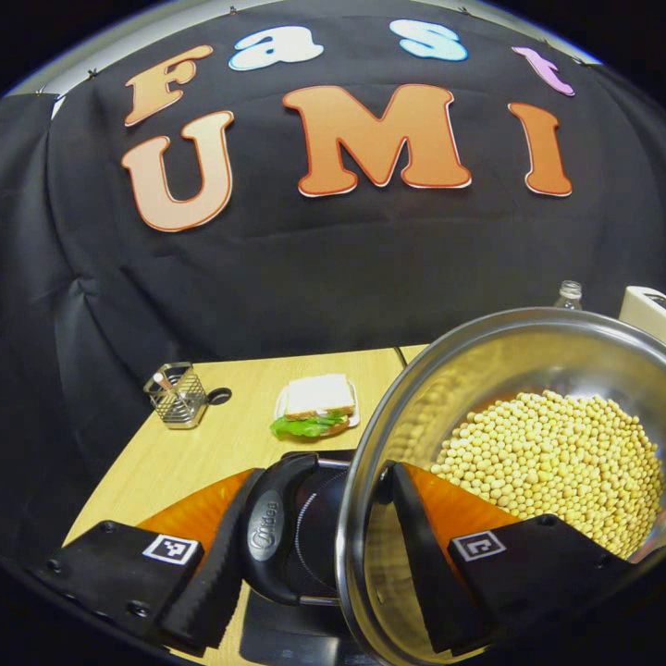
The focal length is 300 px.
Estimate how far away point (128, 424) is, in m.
0.680
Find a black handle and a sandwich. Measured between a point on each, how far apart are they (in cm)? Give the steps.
Black handle: pixel (268, 524), depth ≈ 8.6 cm
Sandwich: pixel (317, 400), depth ≈ 44.9 cm
Gap across the image ≈ 4.0 cm
Depth gap = 44.9 - 8.6 = 36.3 cm
Straight-line distance = sqrt(gap across the image^2 + depth gap^2) = sqrt(4.0^2 + 36.3^2) = 36.5 cm
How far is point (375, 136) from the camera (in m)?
0.454
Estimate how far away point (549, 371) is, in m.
0.188
